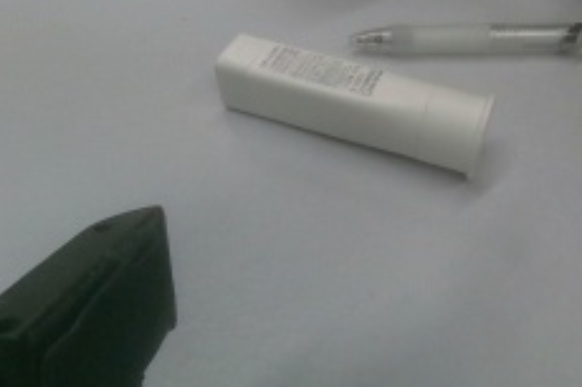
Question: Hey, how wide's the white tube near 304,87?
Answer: 2.3 cm.

